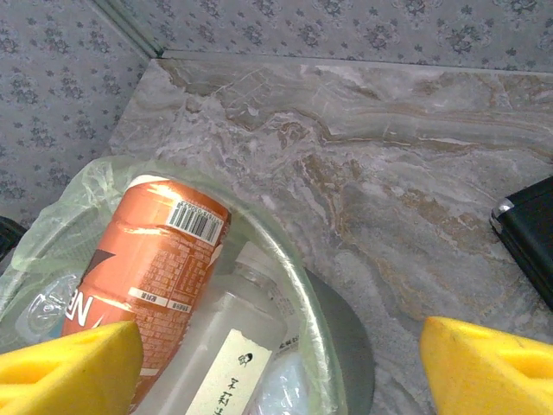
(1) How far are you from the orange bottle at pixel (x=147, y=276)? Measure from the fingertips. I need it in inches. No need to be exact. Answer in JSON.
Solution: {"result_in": 3}
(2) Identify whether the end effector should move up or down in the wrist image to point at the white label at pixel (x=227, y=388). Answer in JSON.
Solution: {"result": "down"}
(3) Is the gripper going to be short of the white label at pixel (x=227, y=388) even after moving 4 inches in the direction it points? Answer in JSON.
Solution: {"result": false}
